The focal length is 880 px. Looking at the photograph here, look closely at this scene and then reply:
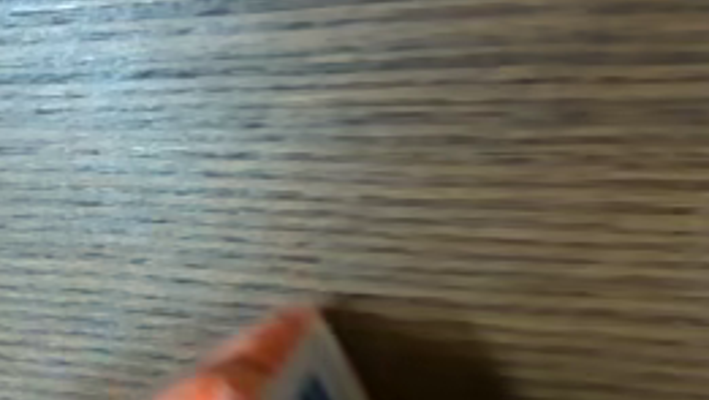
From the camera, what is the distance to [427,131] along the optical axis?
93mm

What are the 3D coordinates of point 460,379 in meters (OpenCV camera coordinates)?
(0.012, 0.020, 0.097)

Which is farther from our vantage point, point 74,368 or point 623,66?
point 74,368

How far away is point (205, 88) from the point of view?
0.328ft

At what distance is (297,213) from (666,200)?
3.9 centimetres

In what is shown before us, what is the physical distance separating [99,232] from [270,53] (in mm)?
31

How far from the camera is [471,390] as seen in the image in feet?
0.32

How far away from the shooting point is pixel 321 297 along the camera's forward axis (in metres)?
0.10

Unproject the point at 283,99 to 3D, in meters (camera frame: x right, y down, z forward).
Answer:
(-0.008, -0.011, 0.097)

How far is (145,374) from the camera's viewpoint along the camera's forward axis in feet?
0.36

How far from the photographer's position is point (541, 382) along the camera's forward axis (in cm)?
9.4

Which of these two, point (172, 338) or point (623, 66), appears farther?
point (172, 338)

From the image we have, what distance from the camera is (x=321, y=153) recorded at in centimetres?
9.7

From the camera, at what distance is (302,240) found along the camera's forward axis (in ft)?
0.33

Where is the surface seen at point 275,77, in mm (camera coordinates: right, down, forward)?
(-9, -13, 97)

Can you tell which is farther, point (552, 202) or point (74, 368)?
point (74, 368)

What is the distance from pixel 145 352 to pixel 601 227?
2.23 inches

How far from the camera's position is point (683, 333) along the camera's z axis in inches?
3.50

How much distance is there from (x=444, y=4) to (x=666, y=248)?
0.108 ft

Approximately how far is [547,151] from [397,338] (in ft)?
0.09
